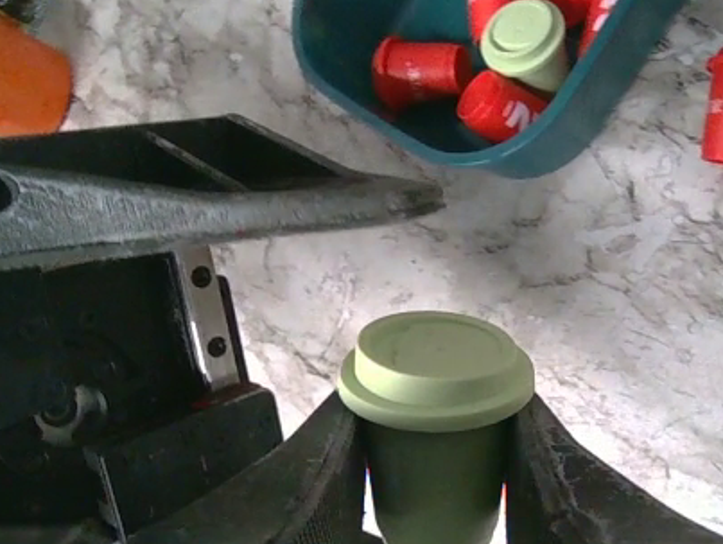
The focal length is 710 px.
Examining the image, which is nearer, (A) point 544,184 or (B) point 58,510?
(B) point 58,510

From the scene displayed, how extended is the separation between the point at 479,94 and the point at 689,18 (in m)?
0.099

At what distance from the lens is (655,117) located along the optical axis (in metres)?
0.301

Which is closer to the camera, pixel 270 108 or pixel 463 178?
pixel 463 178

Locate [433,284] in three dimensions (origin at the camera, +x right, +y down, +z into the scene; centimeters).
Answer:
(3.7, 0.7, 35.8)

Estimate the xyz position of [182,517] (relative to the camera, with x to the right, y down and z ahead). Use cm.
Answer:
(-2.0, 2.8, 8.2)

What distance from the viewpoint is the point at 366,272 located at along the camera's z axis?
386 millimetres

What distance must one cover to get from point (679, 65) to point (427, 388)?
0.248 meters

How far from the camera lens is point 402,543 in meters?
0.131

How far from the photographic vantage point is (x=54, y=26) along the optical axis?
619mm

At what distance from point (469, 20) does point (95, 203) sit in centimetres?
27.8

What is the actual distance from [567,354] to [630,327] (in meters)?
0.031

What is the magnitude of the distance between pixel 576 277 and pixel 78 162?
21.9 cm

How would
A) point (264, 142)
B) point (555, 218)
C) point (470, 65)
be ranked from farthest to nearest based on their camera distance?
point (470, 65) > point (555, 218) > point (264, 142)

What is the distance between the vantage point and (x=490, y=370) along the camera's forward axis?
119mm

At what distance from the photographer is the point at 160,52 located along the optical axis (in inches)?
20.81

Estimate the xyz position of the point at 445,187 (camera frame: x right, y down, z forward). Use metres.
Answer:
(0.044, -0.043, 0.363)

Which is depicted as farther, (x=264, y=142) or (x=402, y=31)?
(x=402, y=31)

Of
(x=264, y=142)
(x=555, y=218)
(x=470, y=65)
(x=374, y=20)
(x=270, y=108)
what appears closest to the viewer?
(x=264, y=142)

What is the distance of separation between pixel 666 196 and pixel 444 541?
0.217 m

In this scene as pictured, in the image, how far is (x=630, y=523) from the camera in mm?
73

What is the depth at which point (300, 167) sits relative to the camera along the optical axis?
0.159m

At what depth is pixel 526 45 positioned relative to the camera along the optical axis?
0.963 feet
